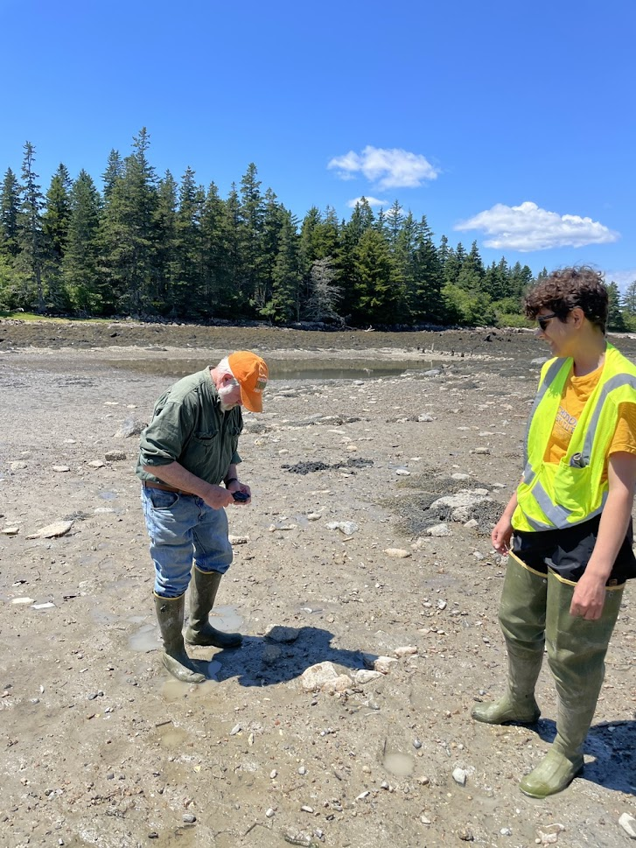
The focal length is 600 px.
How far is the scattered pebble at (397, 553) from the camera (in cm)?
556.6
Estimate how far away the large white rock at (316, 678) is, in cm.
367.6
